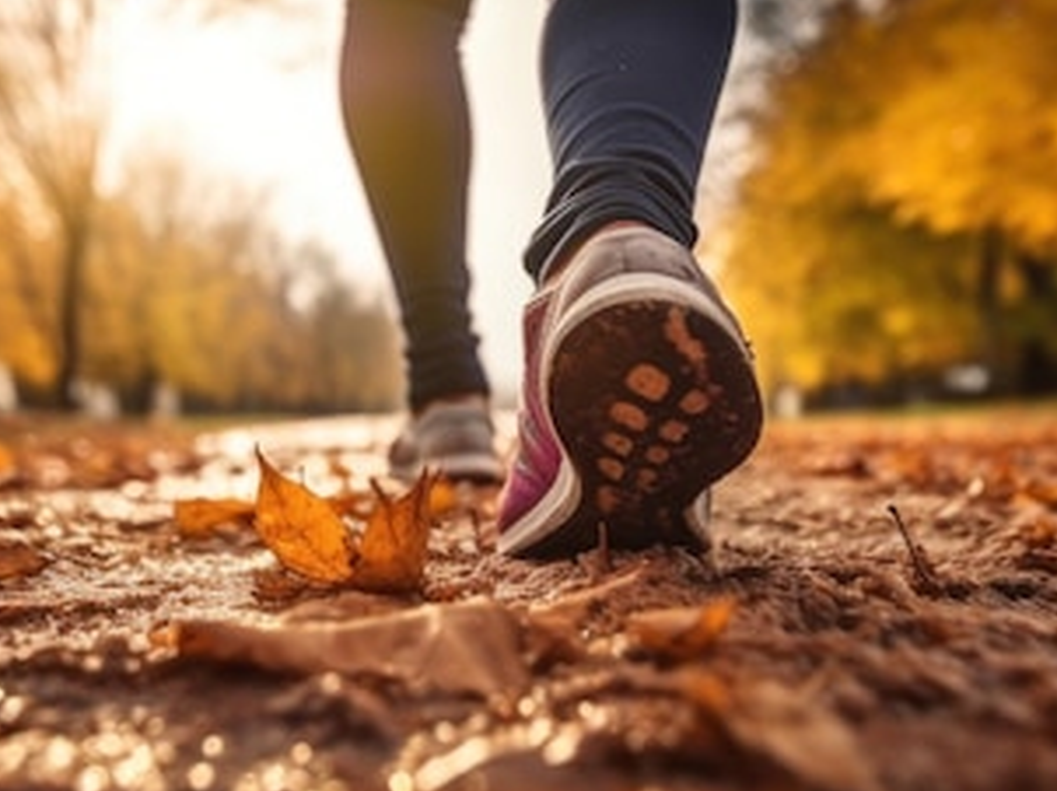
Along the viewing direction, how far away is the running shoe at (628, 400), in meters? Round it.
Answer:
about 0.67 m
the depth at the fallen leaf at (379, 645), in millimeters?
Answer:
about 593 mm
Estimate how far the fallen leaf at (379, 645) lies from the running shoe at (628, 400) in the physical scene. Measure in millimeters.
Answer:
about 200 mm
